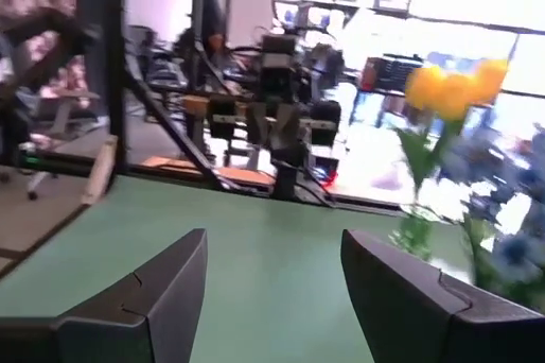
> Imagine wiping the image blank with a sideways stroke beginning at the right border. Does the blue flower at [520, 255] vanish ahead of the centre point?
yes
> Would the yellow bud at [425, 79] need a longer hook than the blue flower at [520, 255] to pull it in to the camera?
yes
